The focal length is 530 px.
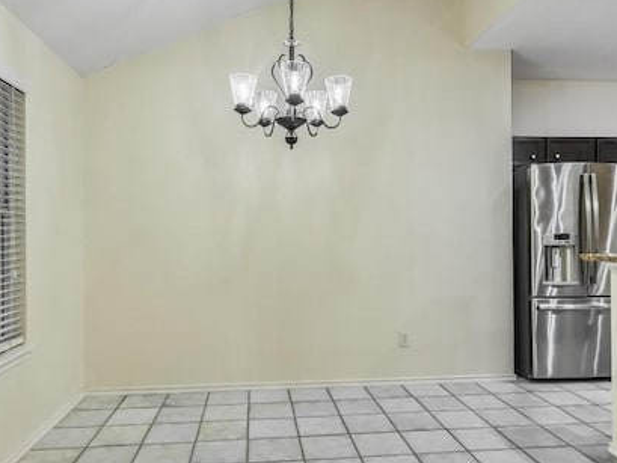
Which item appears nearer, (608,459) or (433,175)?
(608,459)

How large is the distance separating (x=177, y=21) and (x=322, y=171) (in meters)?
1.56

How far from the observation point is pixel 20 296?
310 cm

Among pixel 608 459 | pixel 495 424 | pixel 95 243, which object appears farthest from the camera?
pixel 95 243

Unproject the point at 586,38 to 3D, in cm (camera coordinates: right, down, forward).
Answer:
(215, -150, 407)

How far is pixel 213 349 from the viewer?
13.9 ft

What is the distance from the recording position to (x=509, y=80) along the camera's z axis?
14.6 feet

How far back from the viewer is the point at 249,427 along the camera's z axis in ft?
11.2

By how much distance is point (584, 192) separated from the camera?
4.27 meters

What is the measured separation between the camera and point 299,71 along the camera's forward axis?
108 inches

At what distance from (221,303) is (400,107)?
218 centimetres

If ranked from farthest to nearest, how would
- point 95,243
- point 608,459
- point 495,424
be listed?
point 95,243, point 495,424, point 608,459

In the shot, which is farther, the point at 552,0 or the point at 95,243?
the point at 95,243

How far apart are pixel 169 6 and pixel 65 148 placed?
1242 mm

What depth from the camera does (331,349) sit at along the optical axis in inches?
170

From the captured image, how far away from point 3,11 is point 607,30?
4043 millimetres

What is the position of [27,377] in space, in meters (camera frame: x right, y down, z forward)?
(-1.67, 0.87, 3.13)

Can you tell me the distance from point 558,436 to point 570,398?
843mm

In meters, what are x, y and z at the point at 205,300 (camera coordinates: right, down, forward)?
(-0.82, 0.56, 4.22)

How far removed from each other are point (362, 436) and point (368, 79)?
2.75 meters

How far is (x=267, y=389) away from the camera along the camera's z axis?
422cm

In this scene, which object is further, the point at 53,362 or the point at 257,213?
the point at 257,213

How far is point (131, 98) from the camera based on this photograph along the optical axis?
13.6 feet
